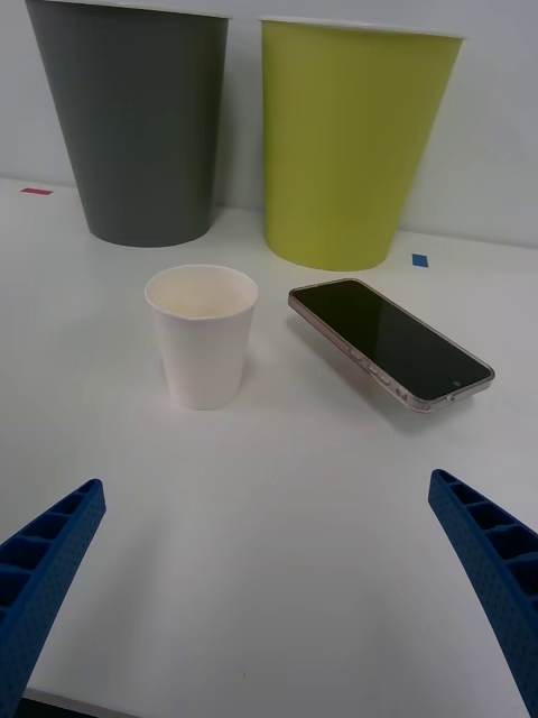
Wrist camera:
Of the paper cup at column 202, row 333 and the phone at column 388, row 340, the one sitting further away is the phone.
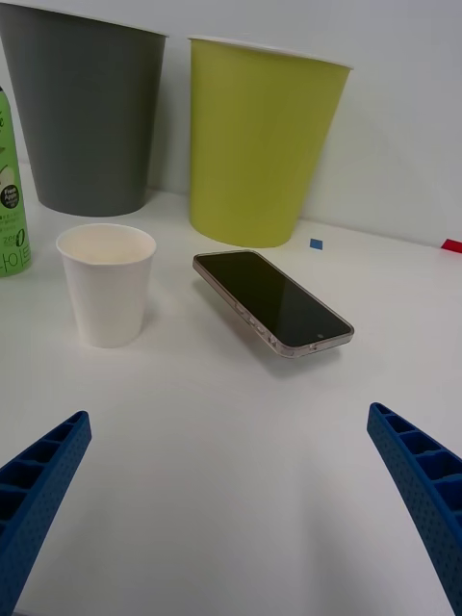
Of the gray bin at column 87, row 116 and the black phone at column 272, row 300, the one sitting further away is the gray bin.
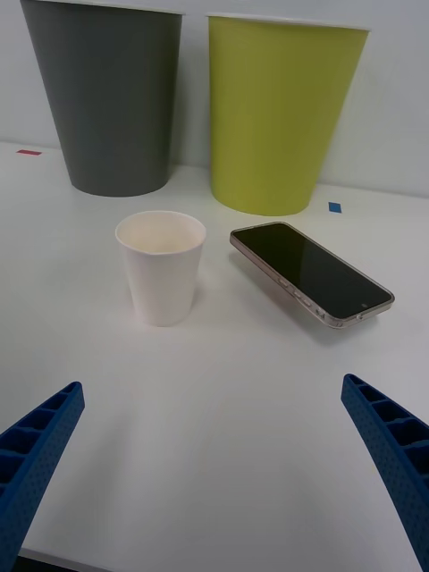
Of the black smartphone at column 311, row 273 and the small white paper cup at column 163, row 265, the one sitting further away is the black smartphone.
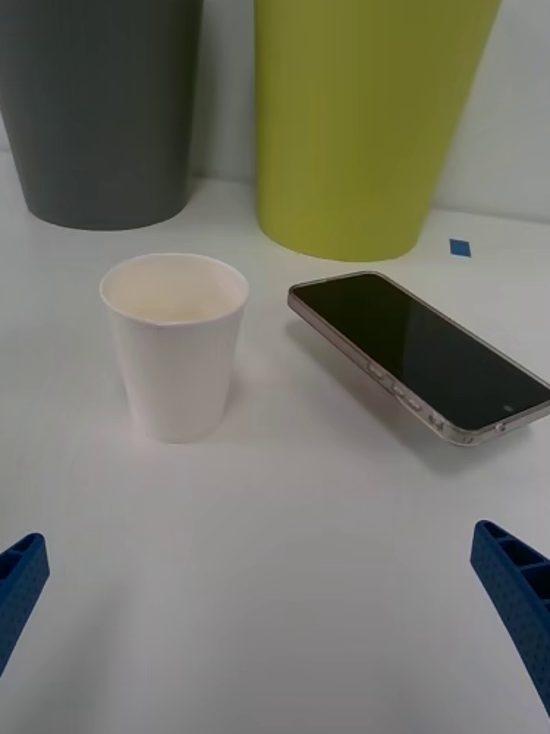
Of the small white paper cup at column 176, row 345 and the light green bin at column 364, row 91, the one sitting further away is the light green bin.
